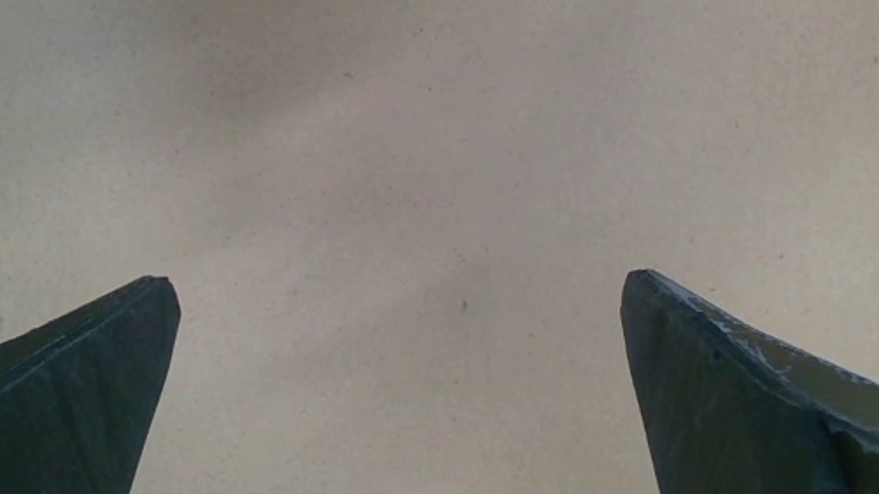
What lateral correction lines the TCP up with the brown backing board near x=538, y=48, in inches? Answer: right: 1.5 in
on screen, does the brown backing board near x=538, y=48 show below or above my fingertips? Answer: above
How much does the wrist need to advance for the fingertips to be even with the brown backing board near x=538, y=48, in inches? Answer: 4.1 in
